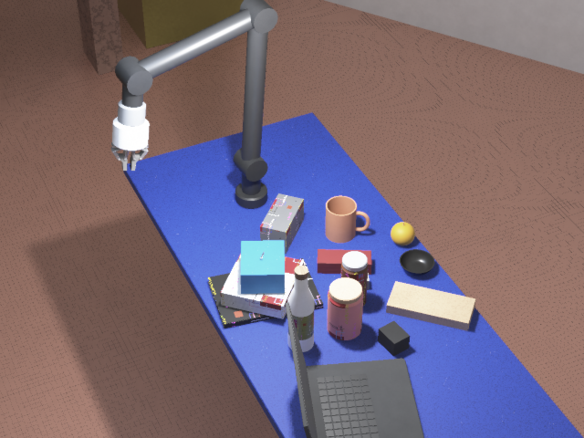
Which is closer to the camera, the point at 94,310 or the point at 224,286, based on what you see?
the point at 224,286

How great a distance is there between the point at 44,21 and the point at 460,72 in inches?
73.95

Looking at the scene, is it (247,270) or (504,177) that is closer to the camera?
(247,270)

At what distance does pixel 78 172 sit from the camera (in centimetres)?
454.3

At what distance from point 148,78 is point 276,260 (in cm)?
51.9

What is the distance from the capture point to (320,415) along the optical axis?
258.7 cm

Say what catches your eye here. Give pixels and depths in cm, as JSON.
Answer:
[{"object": "mug", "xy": [342, 219], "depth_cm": 297.9}]

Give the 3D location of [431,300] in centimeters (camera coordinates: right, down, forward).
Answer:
(33.1, 19.4, 283.5)

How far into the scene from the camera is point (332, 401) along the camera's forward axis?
2617 mm

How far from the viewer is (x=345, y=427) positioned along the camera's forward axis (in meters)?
2.561

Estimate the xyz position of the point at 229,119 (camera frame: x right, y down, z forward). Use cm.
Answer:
(-25.2, -39.9, 480.3)

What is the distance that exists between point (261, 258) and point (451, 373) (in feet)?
1.683

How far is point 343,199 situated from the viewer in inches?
119.38

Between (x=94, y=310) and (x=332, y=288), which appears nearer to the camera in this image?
(x=332, y=288)

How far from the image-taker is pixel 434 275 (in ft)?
9.649

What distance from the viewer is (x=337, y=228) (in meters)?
3.000

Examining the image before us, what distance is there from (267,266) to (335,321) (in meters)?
0.205

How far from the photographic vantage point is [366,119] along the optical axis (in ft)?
15.770
